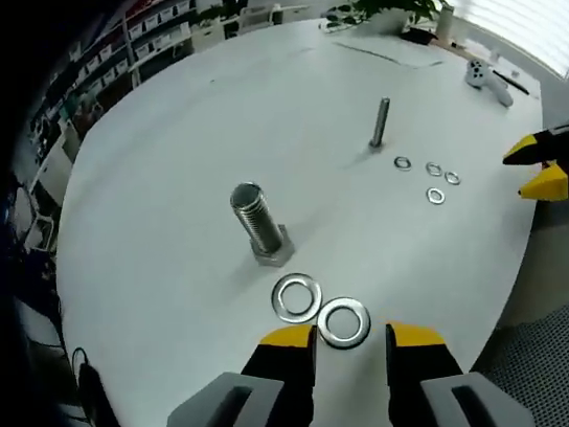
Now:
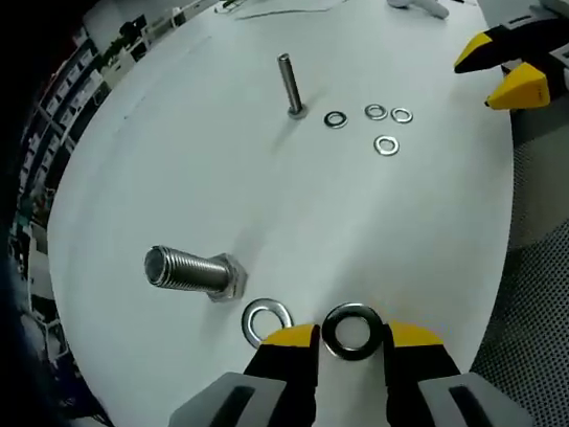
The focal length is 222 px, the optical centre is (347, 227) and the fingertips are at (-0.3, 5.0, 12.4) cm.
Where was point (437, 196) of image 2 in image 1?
[463, 246]
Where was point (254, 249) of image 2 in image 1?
[309, 234]
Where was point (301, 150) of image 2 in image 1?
[370, 176]
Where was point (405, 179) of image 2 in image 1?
[442, 225]
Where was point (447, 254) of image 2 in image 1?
[458, 294]
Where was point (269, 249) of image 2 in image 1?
[317, 240]
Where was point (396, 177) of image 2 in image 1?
[438, 223]
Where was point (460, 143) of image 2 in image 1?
[491, 213]
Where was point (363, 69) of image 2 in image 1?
[433, 131]
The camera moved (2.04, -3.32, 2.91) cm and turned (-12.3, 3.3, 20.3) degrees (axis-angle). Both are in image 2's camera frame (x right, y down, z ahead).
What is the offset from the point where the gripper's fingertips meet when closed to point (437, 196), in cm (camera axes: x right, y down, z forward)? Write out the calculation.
Match in image 1: (463, 246)
Lens distortion: large, but it has little effect on this depth
With the camera's turn undone = (463, 246) rotated by (12.3, -3.3, -20.3) degrees = (441, 160)
Shift in y = 160 - 196 = -36 px
Pixels from centre = 160 - 227 = -67 px
Depth = (focal length × move down - pixels from centre × move ahead) / shift = (222 × (-3.32) - (-67) × 2.91) / (-36) = (-737.04 - (-194.97)) / (-36) = -542.07 / (-36) = 15.1 cm
Right of the camera ≈ 6.5 cm
Down from the camera ≈ -2.3 cm
From the fingertips = (right, down, depth) - fingertips = (6.5, -2.3, 15.1) - (-0.3, 5.0, 12.4) = (6.8, -7.3, 2.7) cm
Between the fingers? no
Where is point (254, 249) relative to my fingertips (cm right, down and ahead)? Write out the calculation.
Match in image 1: (309, 234)
Lens distortion: small
With the camera's turn undone = (309, 234) rotated by (12.3, -3.3, -20.3) degrees = (292, 202)
Shift in y = 202 - 249 = -47 px
Pixels from centre = 202 - 227 = -25 px
Depth = (focal length × move down - pixels from centre × move ahead) / shift = (222 × (-3.32) - (-25) × 2.91) / (-47) = (-737.04 - (-72.75)) / (-47) = -664.29 / (-47) = 14.1 cm
Right of the camera ≈ -6.4 cm
Down from the camera ≈ 1.5 cm
From the fingertips = (right, down, depth) - fingertips = (-6.4, 1.5, 14.1) - (-0.3, 5.0, 12.4) = (-6.1, -3.5, 1.7) cm
Between the fingers? no
